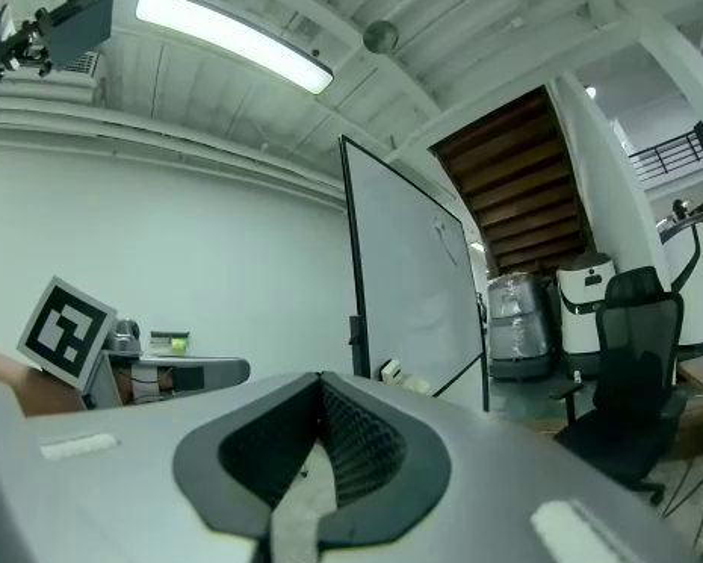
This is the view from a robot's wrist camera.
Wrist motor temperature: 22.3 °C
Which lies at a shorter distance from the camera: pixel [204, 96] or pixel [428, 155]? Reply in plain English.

Pixel [204, 96], I think.

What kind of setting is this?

An indoor workspace or lab.

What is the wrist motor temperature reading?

The wrist motor temperature is 22.3 °C.

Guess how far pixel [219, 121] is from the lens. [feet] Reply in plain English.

Close to 5.0 feet.

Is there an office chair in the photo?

Yes, a black one.

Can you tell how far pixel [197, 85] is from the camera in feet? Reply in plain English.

3.7 feet.

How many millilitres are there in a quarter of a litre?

There are 250 millilitres in a quarter of a litre.

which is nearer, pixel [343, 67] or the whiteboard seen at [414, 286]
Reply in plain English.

Looks like the whiteboard seen at [414, 286].

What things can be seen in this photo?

A whiteboard, chair, staircase, ceiling light, black-and-white marker and gripper.

